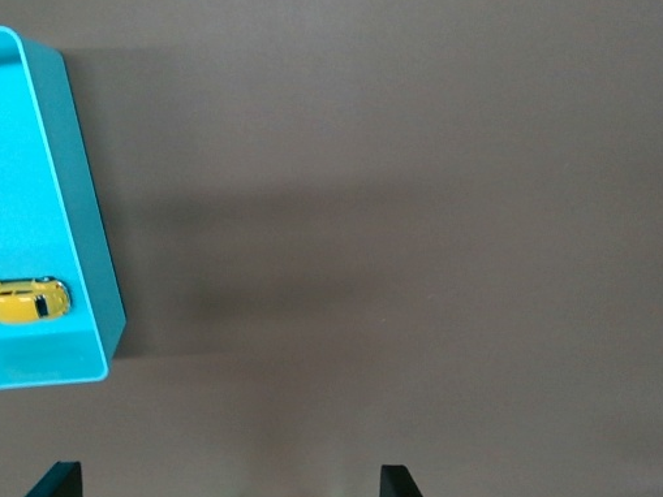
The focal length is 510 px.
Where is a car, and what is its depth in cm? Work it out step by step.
Position in the image: (18, 301)
Opposite edges: (20, 280), (21, 323)
Span in the image = sqrt((21 - 20)^2 + (323 - 280)^2) = 43 px
Physical span ≈ 4.7 cm
Distance from the camera = focal length * physical span / span in the image = 510 * 4.7 / 43 = 55.7 cm
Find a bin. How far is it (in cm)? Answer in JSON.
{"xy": [89, 225], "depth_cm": 49.5}
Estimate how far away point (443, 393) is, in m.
0.618
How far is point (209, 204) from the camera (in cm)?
53.5
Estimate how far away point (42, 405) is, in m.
0.638
